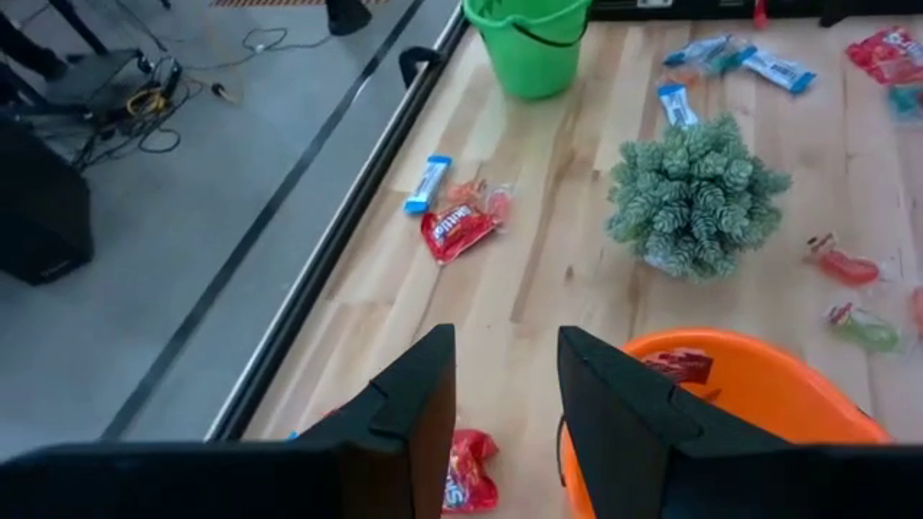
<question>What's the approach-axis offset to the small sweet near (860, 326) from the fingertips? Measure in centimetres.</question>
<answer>26.5 centimetres forward.</answer>
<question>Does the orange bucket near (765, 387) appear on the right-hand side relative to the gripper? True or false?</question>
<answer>true</answer>
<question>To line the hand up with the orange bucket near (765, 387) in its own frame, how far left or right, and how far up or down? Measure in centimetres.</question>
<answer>Move 18.1 centimetres right and 12.0 centimetres down.</answer>
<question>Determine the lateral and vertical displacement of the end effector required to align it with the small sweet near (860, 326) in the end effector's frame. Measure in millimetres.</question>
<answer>Go 333 millimetres right and 133 millimetres down.</answer>
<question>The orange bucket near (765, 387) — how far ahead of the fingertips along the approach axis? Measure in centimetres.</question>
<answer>Approximately 15.6 centimetres.</answer>
